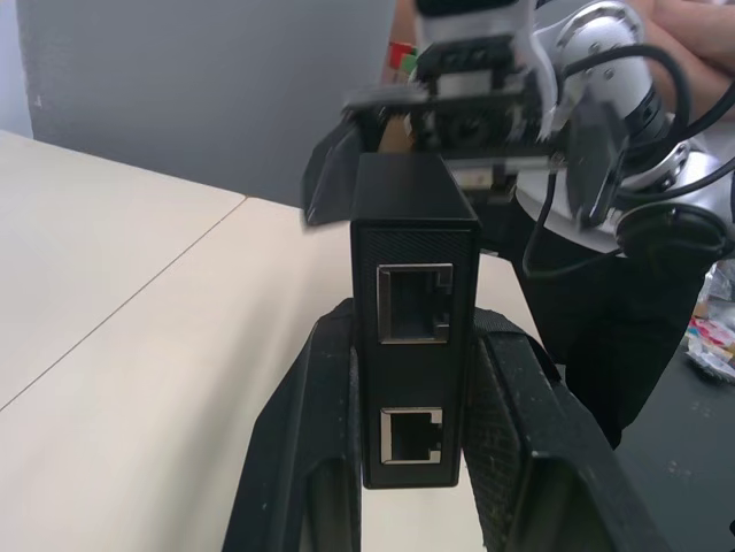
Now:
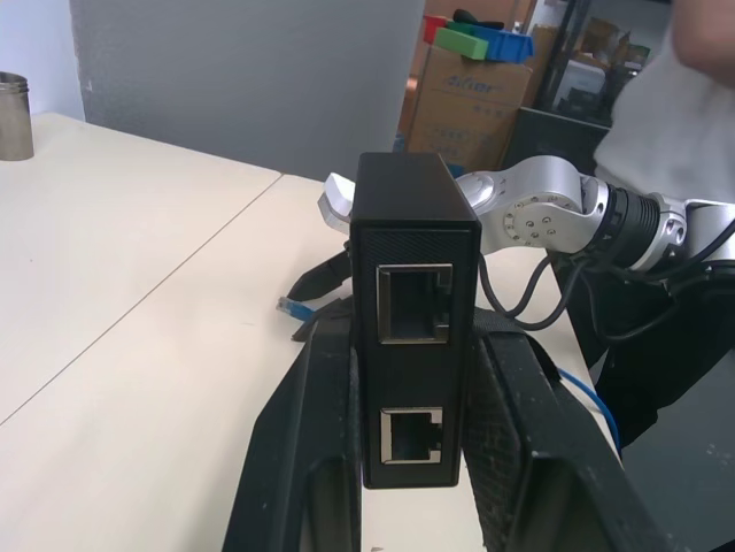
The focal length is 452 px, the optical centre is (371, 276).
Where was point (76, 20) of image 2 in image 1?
[24, 32]
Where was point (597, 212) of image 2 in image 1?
moved
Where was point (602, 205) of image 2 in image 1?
moved
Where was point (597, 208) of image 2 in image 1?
moved
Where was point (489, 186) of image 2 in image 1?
hidden
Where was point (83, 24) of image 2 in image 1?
[32, 37]
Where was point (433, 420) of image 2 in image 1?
moved
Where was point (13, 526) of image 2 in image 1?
out of view
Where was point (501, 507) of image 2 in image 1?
on the gripper
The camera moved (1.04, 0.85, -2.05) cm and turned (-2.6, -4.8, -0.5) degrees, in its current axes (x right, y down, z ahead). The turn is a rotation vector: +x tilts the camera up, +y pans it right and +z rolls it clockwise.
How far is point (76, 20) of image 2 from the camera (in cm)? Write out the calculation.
In image 1: (24, 32)
Lens distortion: too large to triangulate
Depth ~ 86.9 cm
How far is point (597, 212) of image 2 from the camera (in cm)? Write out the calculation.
In image 1: it moved, so can't triangulate
Depth ~ 33.7 cm
